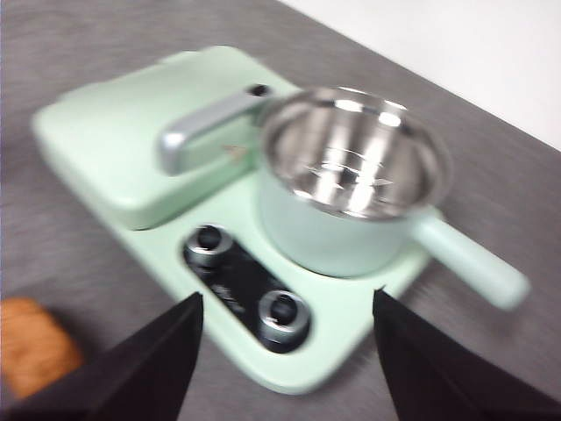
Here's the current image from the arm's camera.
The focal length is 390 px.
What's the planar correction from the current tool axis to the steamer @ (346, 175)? 2.3in to the right, 1.5in down
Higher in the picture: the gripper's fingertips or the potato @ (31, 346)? The gripper's fingertips
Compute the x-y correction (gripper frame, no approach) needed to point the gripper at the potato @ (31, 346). 7.4in to the left, 4.9in down
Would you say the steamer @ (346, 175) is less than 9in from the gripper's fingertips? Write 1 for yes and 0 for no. 0
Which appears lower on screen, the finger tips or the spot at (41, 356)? The spot at (41, 356)
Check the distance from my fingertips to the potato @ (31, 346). Approximately 10.2in
